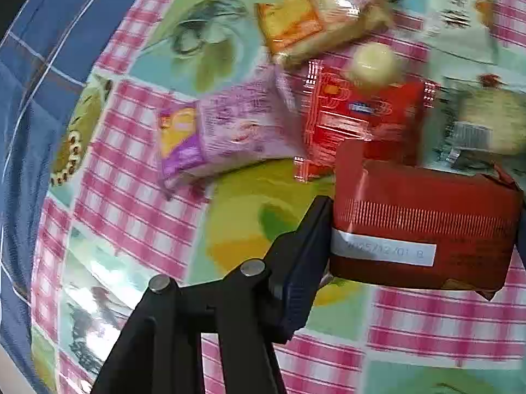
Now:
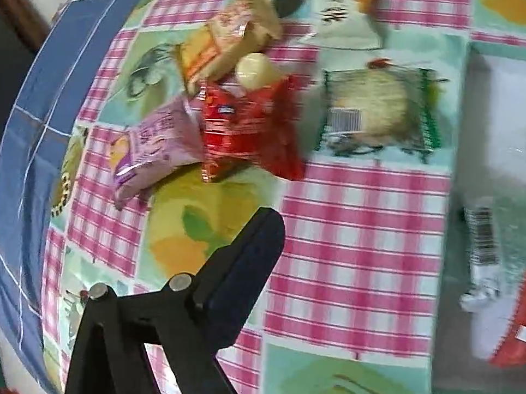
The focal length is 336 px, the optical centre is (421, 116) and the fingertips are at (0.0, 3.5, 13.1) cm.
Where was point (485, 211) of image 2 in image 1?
out of view
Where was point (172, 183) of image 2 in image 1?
[246, 173]
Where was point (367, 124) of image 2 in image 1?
[496, 144]
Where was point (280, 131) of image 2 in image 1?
[409, 139]
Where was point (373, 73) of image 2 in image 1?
[498, 92]
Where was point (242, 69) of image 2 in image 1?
[364, 58]
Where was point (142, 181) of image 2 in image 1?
[209, 169]
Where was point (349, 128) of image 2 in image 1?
[477, 146]
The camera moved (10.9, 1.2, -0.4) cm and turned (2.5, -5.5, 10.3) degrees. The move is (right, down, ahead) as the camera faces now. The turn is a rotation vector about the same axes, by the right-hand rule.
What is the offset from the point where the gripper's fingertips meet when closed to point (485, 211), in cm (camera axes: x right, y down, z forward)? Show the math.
Match in image 1: out of view, so can't triangulate
Depth: about 18.3 cm
Right of the camera: about 3.6 cm
Down from the camera: about 5.4 cm
Offset = (right, down, depth) - fingertips = (3.6, 5.4, 18.3) - (0.0, 3.5, 13.1) = (3.6, 1.9, 5.2) cm
Between the fingers? no
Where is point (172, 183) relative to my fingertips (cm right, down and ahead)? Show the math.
Match in image 1: (246, 173)
Lens distortion: too large to triangulate
Depth: about 20.7 cm
Right of the camera: about -19.5 cm
Down from the camera: about 5.2 cm
Offset = (right, down, depth) - fingertips = (-19.5, 5.2, 20.7) - (0.0, 3.5, 13.1) = (-19.5, 1.7, 7.6) cm
Between the fingers? no
